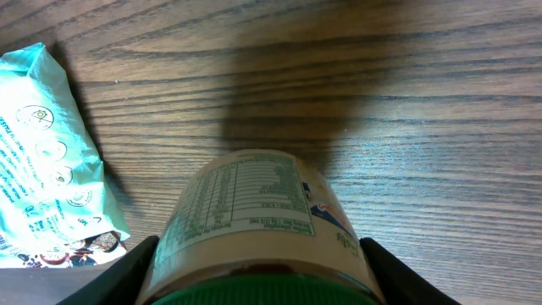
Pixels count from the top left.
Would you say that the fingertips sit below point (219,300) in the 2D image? no
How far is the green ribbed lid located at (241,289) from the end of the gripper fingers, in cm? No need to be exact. 4
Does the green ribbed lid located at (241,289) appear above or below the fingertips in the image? below
